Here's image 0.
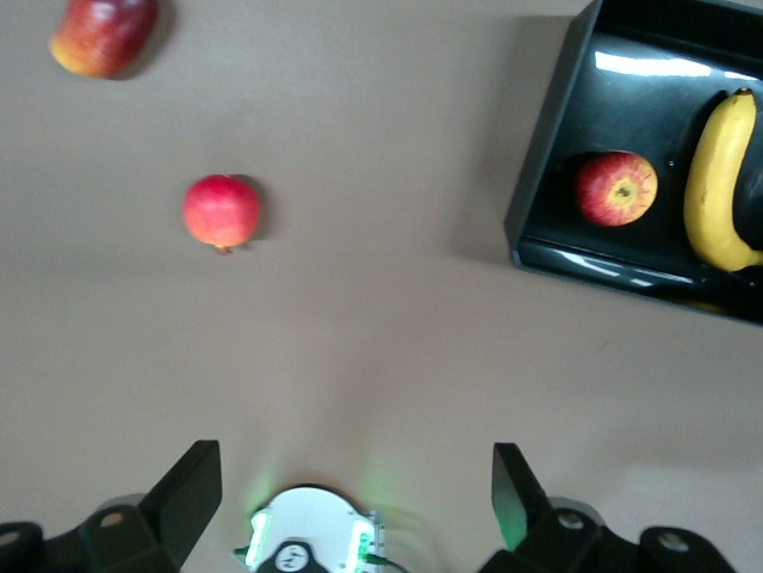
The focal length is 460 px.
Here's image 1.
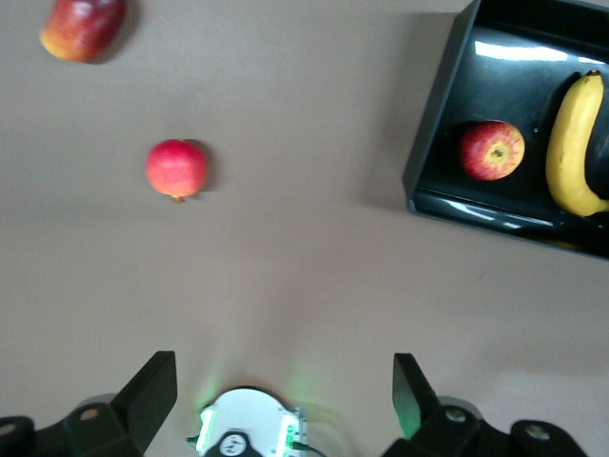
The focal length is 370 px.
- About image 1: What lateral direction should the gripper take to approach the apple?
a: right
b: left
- a
